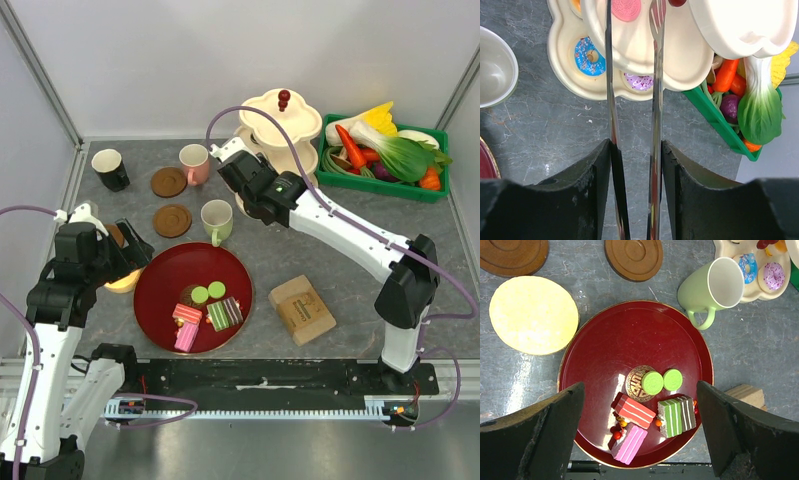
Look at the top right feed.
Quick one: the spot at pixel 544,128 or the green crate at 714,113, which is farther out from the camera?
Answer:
I'd go with the green crate at 714,113.
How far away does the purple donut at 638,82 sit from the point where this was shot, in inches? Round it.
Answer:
Roughly 14 inches.
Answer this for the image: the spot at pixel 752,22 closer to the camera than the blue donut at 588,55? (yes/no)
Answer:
yes
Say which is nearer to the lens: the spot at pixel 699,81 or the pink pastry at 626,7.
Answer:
I'd say the pink pastry at 626,7.
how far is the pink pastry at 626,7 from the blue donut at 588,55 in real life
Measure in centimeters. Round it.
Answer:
My estimate is 11 centimeters.
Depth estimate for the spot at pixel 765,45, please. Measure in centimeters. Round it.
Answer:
That's 18 centimeters.
